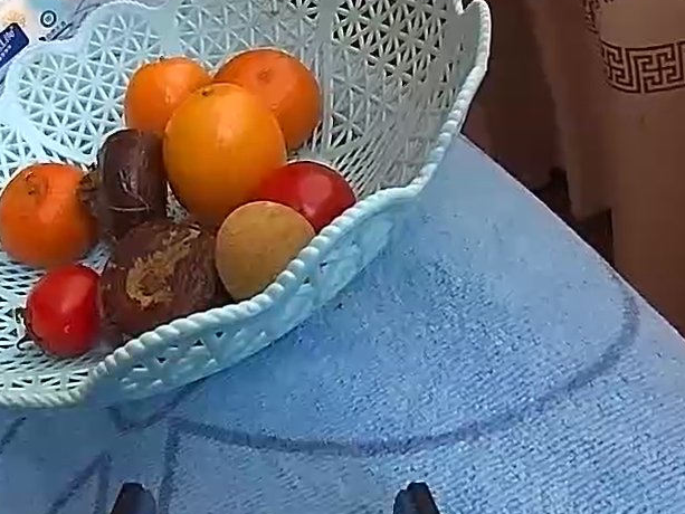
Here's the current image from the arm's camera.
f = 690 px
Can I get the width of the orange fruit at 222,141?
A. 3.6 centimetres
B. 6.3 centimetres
A
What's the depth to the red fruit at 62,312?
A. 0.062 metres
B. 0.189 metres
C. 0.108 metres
B
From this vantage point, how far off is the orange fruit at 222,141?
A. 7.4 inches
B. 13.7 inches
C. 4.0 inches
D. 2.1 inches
A
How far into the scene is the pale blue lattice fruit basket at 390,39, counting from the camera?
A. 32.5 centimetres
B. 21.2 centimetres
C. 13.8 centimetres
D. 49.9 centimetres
B
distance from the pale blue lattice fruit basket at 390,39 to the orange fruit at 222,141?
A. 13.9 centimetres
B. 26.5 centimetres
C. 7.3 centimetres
C
